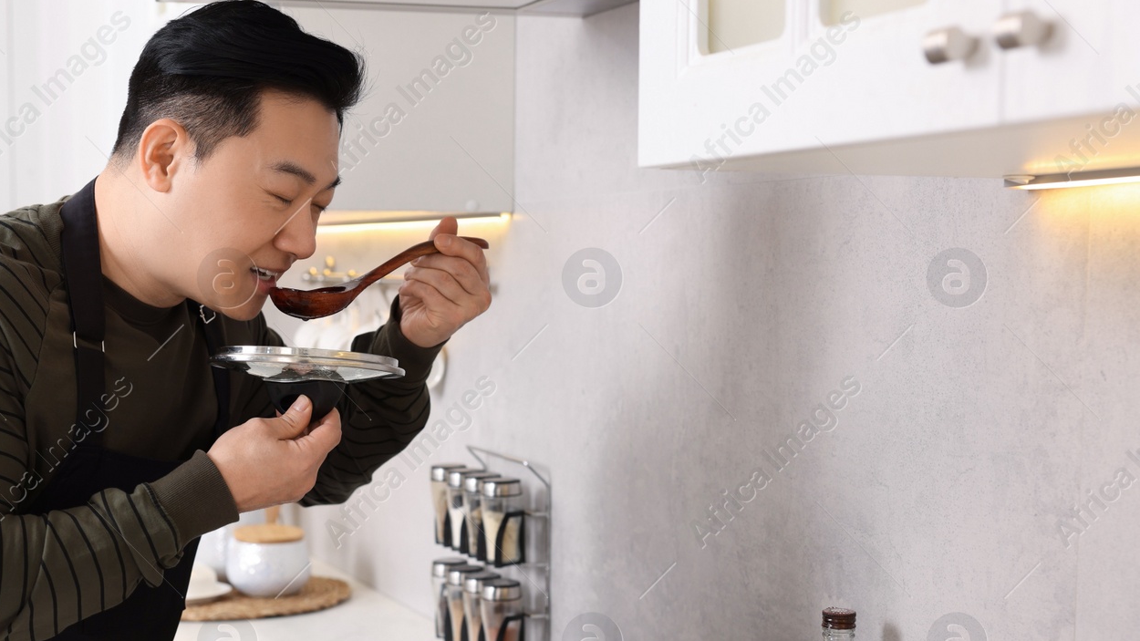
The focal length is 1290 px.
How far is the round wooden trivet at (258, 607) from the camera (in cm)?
225.4
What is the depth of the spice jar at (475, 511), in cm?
184.7
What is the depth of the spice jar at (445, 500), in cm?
195.3
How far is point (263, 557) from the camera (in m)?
2.312
